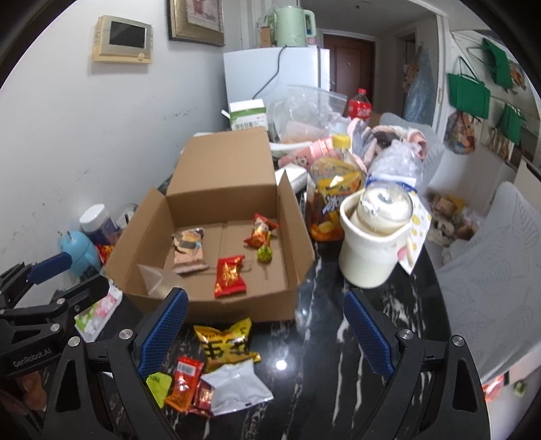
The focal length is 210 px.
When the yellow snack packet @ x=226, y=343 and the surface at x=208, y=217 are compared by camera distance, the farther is the surface at x=208, y=217.
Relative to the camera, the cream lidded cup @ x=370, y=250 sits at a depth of 243 millimeters.
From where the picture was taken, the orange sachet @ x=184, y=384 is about 200 millimeters away.
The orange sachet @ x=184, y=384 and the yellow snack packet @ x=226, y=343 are 89 millimeters apart.
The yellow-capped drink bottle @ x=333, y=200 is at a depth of 328 millimeters.
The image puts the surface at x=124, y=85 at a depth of 376 millimeters.
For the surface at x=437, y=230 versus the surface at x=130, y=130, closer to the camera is the surface at x=130, y=130.
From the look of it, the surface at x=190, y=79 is 668 millimeters from the camera.
